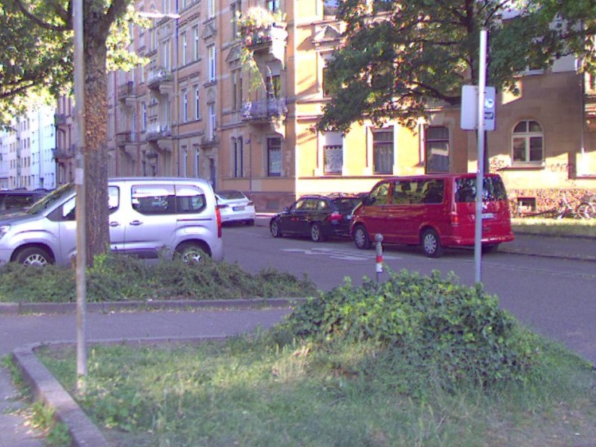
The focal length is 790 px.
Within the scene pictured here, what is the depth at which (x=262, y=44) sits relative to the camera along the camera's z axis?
129 feet

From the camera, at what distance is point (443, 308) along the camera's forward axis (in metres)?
6.14

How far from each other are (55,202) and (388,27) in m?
15.6

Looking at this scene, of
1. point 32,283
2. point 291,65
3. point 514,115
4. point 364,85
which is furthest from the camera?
point 291,65

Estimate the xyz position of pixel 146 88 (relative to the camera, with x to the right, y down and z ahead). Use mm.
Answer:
(-11489, -9829, 58485)

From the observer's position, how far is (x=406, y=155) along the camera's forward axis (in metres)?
36.7

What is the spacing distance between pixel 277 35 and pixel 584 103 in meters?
14.2

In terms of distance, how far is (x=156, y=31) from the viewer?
56458 mm

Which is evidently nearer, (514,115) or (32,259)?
(32,259)

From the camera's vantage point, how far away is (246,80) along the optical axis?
42.2 m

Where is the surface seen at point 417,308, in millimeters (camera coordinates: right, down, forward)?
(940, 655, 6606)

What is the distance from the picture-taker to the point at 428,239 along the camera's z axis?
64.3 feet

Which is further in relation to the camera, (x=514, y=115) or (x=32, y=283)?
(x=514, y=115)

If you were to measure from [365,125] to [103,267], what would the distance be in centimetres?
2781

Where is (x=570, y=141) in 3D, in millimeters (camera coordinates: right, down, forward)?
(10718, -3180, 33189)

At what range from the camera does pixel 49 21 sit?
10.9m

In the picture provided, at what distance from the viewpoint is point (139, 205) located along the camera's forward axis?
1327 centimetres

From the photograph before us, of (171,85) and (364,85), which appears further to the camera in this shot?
(171,85)

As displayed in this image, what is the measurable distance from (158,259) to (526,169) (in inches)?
943

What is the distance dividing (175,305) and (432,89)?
19.1 meters

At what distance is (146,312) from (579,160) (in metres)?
27.3

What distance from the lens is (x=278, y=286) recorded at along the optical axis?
455 inches

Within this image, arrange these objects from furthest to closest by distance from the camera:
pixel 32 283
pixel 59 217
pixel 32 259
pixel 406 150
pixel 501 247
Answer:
1. pixel 406 150
2. pixel 501 247
3. pixel 59 217
4. pixel 32 259
5. pixel 32 283
